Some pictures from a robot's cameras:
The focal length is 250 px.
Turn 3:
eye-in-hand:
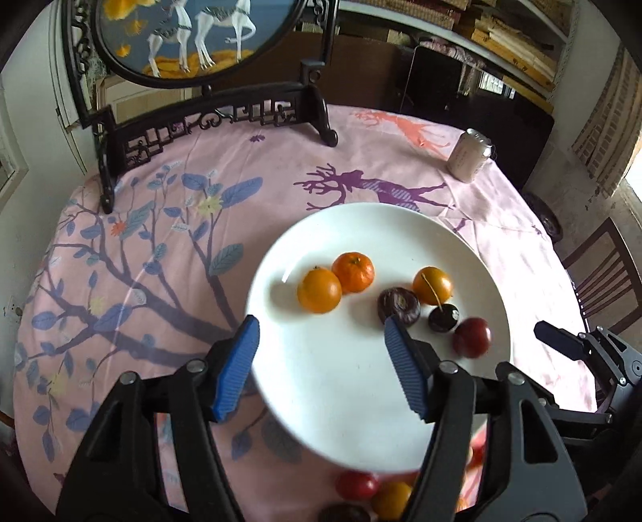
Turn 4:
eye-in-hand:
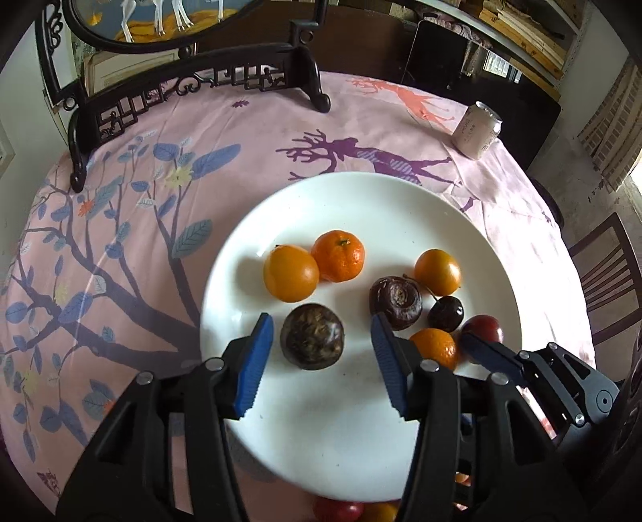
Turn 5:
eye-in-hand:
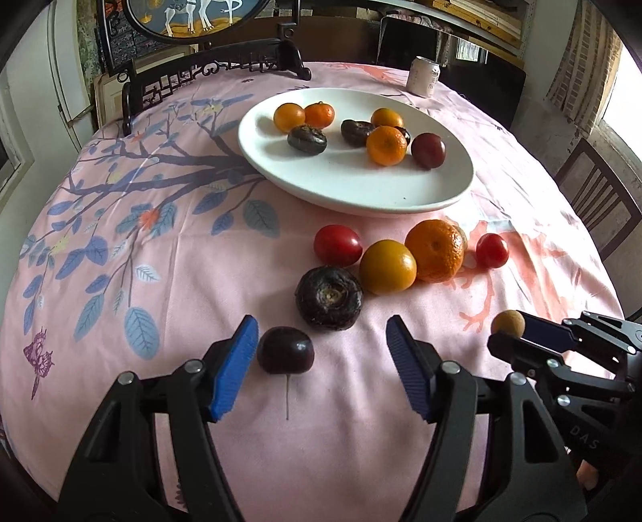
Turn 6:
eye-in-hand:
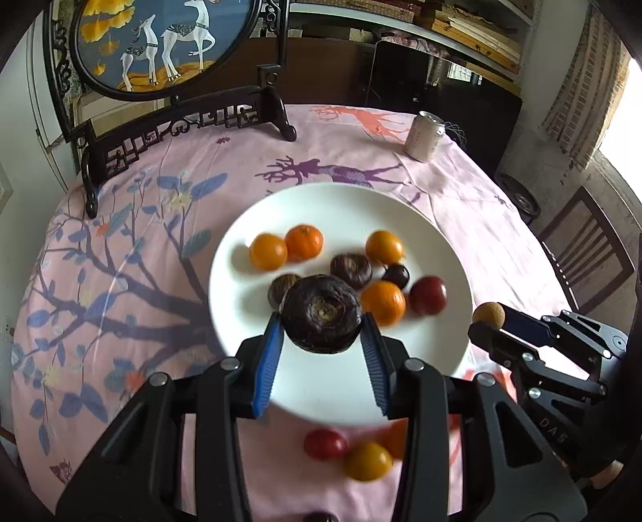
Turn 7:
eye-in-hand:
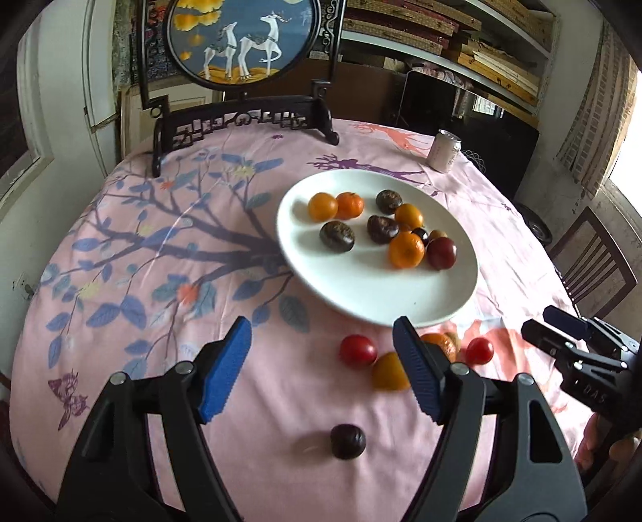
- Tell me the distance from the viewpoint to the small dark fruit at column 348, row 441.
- 139 millimetres
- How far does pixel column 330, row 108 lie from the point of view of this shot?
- 1042 millimetres
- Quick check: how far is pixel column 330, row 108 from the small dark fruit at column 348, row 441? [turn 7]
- 1236 millimetres
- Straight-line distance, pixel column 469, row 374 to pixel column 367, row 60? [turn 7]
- 1375 millimetres
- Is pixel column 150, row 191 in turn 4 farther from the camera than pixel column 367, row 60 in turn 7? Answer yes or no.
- No
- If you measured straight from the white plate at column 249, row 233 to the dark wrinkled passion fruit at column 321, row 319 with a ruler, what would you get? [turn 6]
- 158 millimetres
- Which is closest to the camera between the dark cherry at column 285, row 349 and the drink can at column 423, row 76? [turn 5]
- The dark cherry
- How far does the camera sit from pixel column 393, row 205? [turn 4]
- 217 millimetres
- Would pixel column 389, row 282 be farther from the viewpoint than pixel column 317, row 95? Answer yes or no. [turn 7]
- No
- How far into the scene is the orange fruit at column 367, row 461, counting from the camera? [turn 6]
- 128 millimetres
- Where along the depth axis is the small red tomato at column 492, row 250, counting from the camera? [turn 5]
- 169 millimetres
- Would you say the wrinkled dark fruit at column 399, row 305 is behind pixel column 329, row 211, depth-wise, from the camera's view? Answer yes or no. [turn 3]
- No
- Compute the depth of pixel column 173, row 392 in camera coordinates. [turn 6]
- 64 millimetres
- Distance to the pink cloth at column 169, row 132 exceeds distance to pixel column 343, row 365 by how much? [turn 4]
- 95 millimetres
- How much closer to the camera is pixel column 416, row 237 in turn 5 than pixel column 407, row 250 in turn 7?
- 96 millimetres
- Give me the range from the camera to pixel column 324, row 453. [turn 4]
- 119 millimetres
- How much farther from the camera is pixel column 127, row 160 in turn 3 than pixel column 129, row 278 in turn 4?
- 118 millimetres
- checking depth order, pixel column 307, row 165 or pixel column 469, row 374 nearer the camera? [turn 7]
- Pixel column 469, row 374
